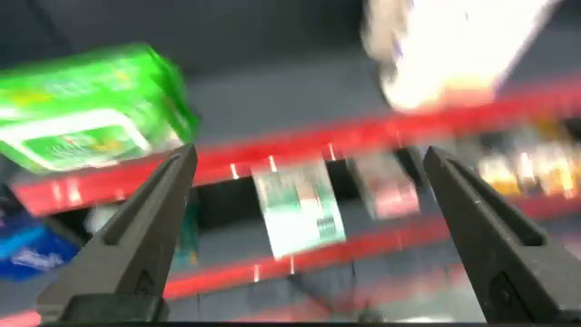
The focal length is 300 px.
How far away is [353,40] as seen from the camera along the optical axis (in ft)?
1.65

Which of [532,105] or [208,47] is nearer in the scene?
[532,105]

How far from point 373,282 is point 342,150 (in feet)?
2.55

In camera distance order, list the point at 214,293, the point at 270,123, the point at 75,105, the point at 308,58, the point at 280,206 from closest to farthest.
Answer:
the point at 75,105 < the point at 270,123 < the point at 308,58 < the point at 280,206 < the point at 214,293

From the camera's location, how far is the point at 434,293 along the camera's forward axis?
1003mm

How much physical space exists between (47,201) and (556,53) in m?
0.72

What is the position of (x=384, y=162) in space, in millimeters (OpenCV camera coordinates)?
(252, -17, 799)

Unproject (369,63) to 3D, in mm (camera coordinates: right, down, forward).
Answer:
(123, -164, 463)

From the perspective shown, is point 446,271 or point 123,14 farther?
point 446,271

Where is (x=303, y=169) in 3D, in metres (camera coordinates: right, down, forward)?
(0.032, 0.002, 0.710)

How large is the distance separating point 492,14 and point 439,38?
49 mm

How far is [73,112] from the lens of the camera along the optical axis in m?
0.27

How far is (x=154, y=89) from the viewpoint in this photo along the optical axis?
0.28m

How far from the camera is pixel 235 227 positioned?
71.9 centimetres

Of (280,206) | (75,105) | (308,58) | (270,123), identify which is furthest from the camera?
(280,206)

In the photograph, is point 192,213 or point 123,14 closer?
point 123,14

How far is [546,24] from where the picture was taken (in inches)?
19.54

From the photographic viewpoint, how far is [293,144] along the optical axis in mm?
371

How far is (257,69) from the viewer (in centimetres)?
45.7

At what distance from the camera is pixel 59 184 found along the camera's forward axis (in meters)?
0.34

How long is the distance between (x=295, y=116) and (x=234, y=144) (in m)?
0.09

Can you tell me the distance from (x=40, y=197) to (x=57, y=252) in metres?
0.39

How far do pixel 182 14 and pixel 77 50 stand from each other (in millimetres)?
190
